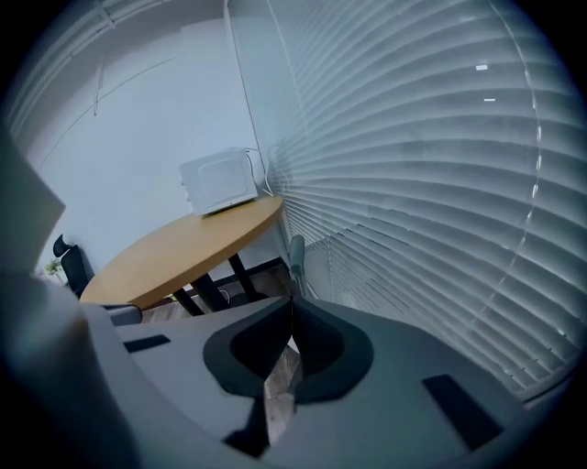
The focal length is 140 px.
> What's the depth of the surface at (360, 210) in this frame? I need it in cm. Roughly is fine. Digits only.
23
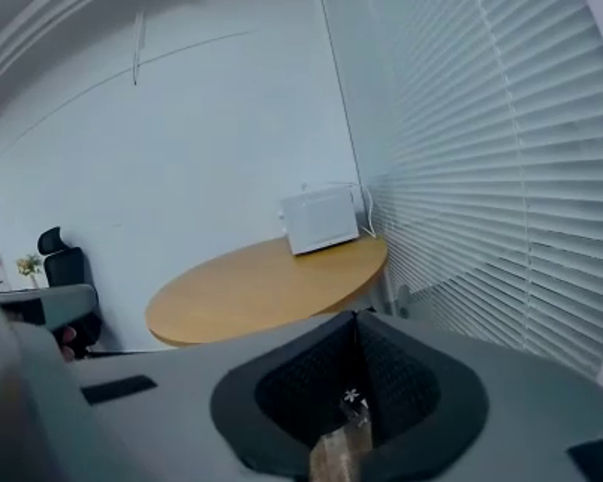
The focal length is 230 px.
> What's the depth of the surface at (271, 15) in this frame? I need it in cm. Roughly is fine. Digits only.
104
